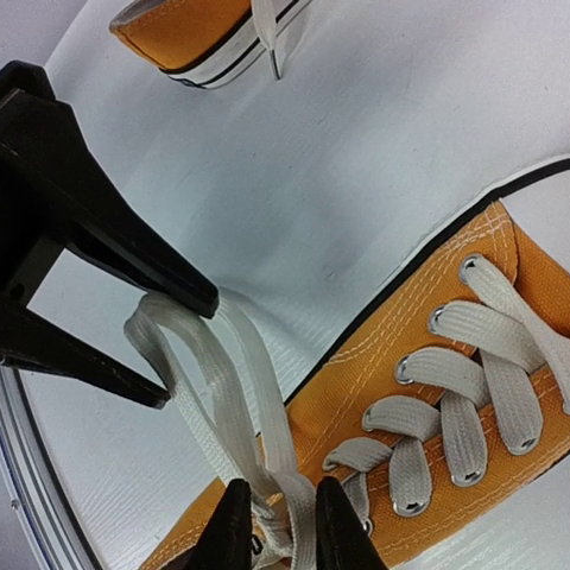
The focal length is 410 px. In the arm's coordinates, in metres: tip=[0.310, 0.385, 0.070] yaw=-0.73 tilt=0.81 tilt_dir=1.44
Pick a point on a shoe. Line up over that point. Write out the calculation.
Shoe: at (485, 393)
Going straight down, the gripper lands at: (293, 490)
Error right in the image ≈ 0.045 m
Error up in the image ≈ 0.023 m
Image right, in the arm's axes = (cos(yaw), sin(yaw)) = (cos(-0.73), sin(-0.73)) = (0.745, -0.667)
Image up, in the arm's axes = (-sin(yaw), cos(yaw)) = (0.667, 0.745)
Move = error right * image right + error up * image up = 0.045 * (0.745, -0.667) + 0.023 * (0.667, 0.745) = (0.049, -0.013) m
New position = tip + move = (0.310, 0.385) + (0.049, -0.013) = (0.359, 0.372) m
Distance to move = sqrt(0.049^2 + (-0.013)^2) = 0.051 m
Lined up to begin with (within 0.02 m)? 0.051 >= 0.02, so no
